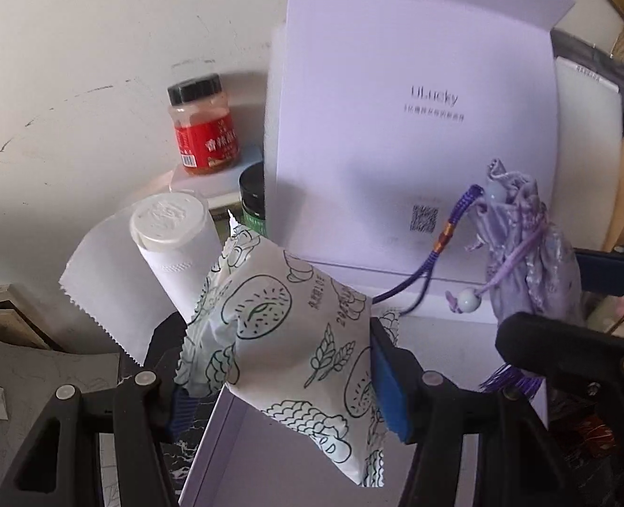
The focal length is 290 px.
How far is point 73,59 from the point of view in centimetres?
24.3

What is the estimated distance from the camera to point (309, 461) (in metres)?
0.198

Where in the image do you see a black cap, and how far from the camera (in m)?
(196, 89), 0.278 m

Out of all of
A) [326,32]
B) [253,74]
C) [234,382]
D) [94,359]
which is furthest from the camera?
[94,359]

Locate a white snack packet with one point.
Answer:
[293,343]

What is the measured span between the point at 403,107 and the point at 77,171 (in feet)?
1.721

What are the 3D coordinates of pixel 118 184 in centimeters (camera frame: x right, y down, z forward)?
(-33.6, -11.9, 41.6)

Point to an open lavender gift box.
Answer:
[246,494]

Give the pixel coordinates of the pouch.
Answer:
[529, 263]

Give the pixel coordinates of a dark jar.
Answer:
[253, 201]

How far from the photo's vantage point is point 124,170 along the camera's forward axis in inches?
15.73

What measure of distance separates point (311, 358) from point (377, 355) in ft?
0.078

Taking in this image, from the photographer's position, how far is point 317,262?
291 millimetres

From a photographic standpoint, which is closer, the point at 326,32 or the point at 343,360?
the point at 343,360

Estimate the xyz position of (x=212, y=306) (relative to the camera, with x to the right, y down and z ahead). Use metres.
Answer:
(-0.032, 0.017, 0.089)

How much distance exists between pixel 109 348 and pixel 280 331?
2.690 ft

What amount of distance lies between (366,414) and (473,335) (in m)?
0.249

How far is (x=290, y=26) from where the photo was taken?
20.6 centimetres

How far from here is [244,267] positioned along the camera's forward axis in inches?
3.86

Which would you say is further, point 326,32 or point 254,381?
point 326,32

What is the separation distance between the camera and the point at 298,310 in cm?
9.5

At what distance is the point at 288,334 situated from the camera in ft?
0.292
